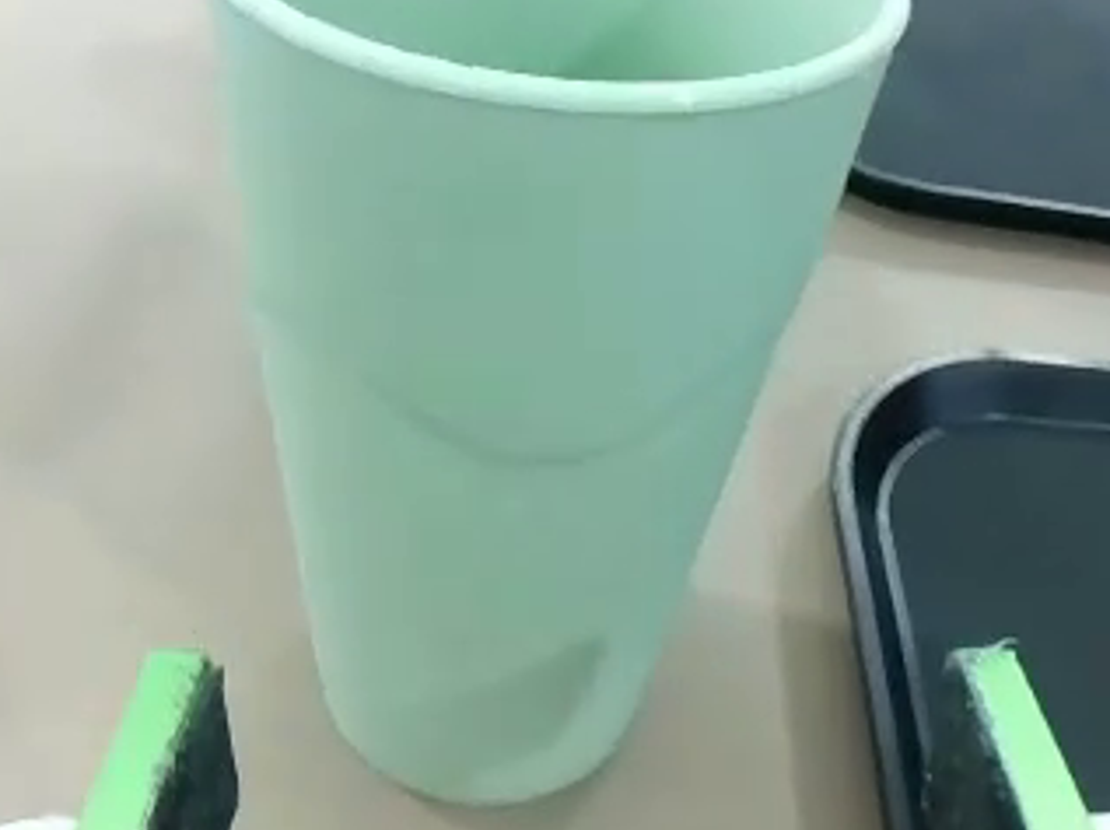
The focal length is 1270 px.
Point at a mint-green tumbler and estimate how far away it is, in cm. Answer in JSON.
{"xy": [526, 274], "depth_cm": 13.4}
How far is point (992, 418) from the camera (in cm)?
32.8
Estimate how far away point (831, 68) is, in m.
0.13
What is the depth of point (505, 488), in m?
0.16
